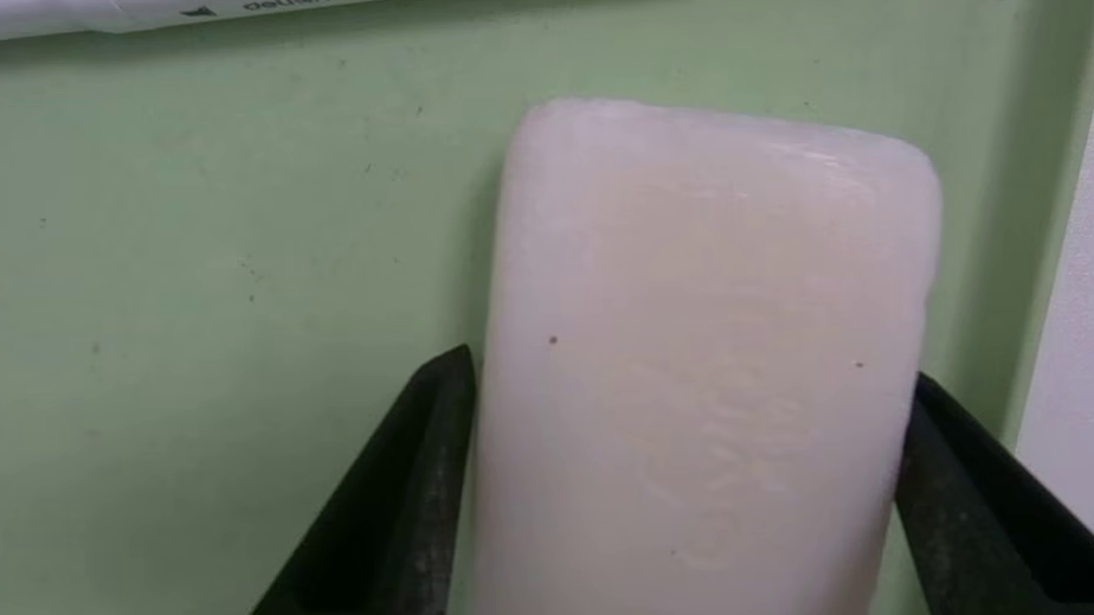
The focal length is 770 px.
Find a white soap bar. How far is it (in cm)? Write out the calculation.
Pixel: (703, 411)
Opposite edges: (480, 386), (903, 436)
Apparent span = √((903 − 480)² + (436 − 386)²) = 426 px
Physical span ≈ 5.9 cm
Depth = focal length × physical span ÷ apparent span = 770 × 5.9 ÷ 426 = 10.7 cm
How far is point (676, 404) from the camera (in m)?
0.10
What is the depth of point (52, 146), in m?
0.12
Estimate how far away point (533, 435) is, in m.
0.10
